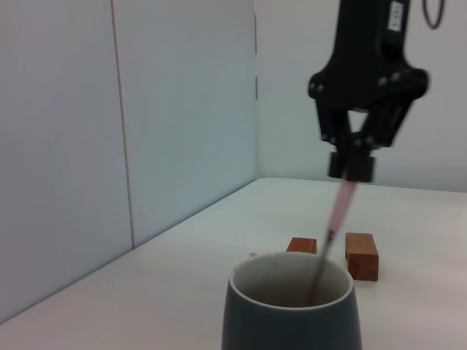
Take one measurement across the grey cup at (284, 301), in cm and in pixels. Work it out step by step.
Actual size ≈ 7.7 cm
Opposite edges: (225, 301), (355, 301)
Apparent size = 355 - 225 = 130 px
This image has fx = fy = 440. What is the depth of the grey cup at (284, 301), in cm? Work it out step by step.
Depth = focal length · actual size / apparent size = 440 · 7.7 / 130 = 26.1 cm
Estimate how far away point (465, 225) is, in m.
0.59
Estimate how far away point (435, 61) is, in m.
0.71
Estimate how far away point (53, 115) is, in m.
0.44
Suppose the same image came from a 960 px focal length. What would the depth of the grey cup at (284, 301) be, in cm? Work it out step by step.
Depth = focal length · actual size / apparent size = 960 · 7.7 / 130 = 56.9 cm
